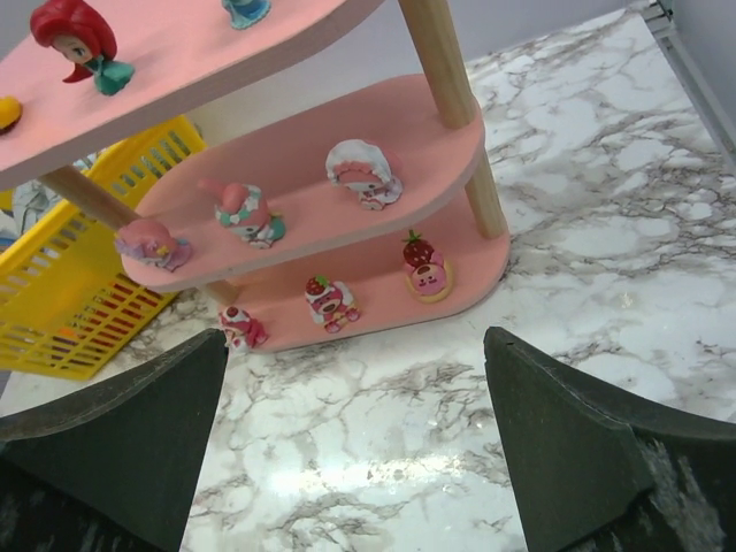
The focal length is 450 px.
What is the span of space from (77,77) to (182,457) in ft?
0.899

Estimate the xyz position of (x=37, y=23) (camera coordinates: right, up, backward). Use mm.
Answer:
(-179, 136, -239)

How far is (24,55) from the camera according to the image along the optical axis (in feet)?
1.237

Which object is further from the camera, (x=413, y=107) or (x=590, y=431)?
(x=413, y=107)

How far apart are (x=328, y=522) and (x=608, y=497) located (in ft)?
1.472

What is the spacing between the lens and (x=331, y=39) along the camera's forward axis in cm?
23.7

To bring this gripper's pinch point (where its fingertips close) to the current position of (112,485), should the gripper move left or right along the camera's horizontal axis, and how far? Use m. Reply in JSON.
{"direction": "left", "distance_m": 0.043}

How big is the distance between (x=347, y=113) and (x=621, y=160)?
0.326m

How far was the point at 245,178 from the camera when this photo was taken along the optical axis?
462mm

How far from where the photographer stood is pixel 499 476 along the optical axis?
0.416 meters

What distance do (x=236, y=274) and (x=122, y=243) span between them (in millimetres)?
100

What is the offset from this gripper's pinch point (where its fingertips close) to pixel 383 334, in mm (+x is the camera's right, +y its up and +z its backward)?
(21, -46, -387)

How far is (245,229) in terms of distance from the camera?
0.368 meters

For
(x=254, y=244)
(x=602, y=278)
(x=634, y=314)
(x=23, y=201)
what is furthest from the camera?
(x=23, y=201)

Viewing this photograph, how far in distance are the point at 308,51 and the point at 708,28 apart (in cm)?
57.1

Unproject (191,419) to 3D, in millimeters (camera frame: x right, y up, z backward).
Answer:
(-48, -38, -120)

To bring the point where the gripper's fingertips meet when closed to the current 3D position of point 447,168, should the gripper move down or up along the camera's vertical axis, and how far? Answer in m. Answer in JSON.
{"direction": "up", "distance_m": 0.108}

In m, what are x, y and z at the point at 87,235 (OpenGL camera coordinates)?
(-0.351, 0.054, -0.555)

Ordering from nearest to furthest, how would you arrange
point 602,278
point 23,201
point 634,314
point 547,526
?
point 547,526 → point 634,314 → point 602,278 → point 23,201

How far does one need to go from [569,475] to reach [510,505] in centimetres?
36.8

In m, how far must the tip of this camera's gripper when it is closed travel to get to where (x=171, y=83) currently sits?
0.200

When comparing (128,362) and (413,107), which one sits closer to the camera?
(413,107)

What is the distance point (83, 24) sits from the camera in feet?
0.815

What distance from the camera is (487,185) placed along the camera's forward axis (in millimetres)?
431

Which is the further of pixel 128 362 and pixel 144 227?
pixel 128 362

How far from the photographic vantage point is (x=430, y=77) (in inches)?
13.35

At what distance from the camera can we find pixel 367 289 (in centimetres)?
54.2
